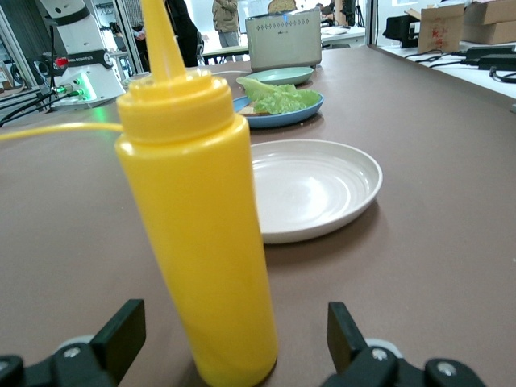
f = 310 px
### Sorting objects by depth in ascending order, with depth measured from the camera, which comes last, the lettuce at pixel (272, 100) or the bottle at pixel (183, 145)?
A) the lettuce B) the bottle
A

### Of the lettuce at pixel (272, 100) or the bottle at pixel (183, 145), which one would someone be wrong to call the one on the right in this photo?
A) the lettuce B) the bottle
B

### First claim: the bottle at pixel (183, 145) is not nearer the camera than the lettuce at pixel (272, 100). Second claim: the lettuce at pixel (272, 100) is not nearer the camera than the bottle at pixel (183, 145). Which is mistaken, the second claim or the first claim?
A) the second claim B) the first claim
B

